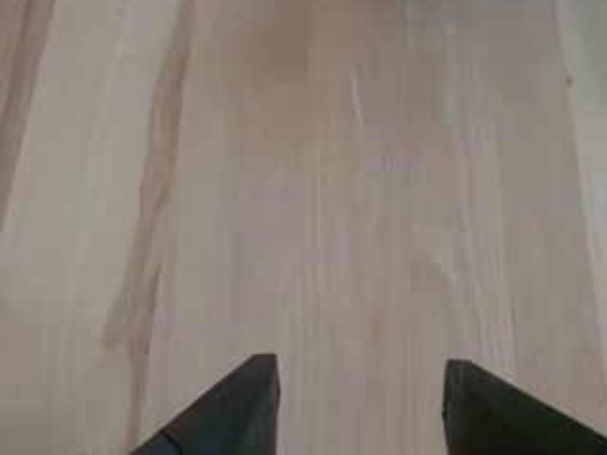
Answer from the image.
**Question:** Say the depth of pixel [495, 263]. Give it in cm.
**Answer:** approximately 25.1 cm

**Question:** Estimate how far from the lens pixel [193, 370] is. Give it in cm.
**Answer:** approximately 18.7 cm

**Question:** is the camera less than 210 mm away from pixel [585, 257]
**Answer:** no

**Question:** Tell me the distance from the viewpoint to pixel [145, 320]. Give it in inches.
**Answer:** approximately 7.4 in

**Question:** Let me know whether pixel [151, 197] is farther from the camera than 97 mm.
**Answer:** yes

